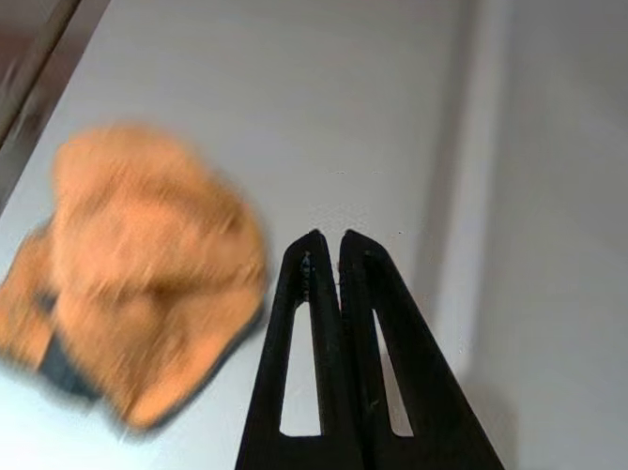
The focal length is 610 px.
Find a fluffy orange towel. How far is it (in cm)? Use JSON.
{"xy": [134, 286], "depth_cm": 23.8}
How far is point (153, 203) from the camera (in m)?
0.251
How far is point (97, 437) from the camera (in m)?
0.274
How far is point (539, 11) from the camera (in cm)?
36.1
